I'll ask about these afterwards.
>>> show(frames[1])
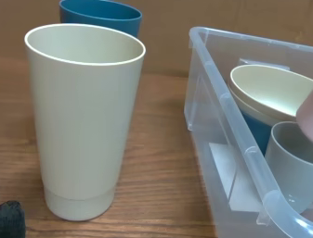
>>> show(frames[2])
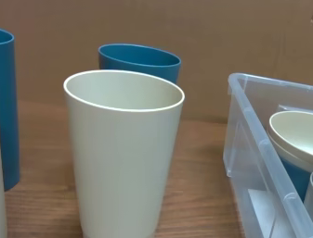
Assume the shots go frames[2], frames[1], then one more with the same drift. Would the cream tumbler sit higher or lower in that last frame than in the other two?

higher

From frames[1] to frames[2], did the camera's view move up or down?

up

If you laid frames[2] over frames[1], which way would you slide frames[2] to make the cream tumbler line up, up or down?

up

